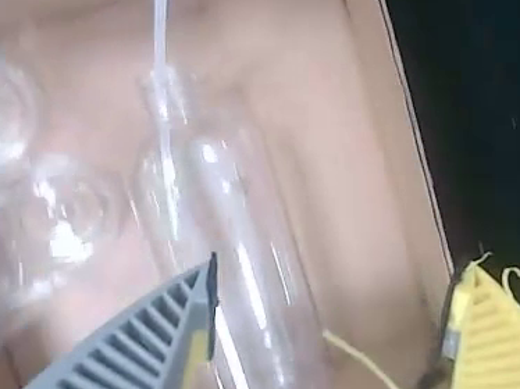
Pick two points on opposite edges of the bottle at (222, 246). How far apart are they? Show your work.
Real size ≈ 4.8 cm
Edges: (161, 267), (287, 225)
Apparent size = sqrt((287 - 161)^2 + (267 - 225)^2) = 133 px
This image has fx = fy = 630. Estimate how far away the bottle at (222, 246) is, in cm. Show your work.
Depth = focal length * real size / apparent size = 630 * 4.8 / 133 = 22.7 cm
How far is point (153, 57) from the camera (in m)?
0.215
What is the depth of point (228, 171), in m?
0.220
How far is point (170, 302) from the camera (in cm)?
11.4
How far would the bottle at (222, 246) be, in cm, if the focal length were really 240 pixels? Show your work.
Depth = focal length * real size / apparent size = 240 * 4.8 / 133 = 8.7 cm
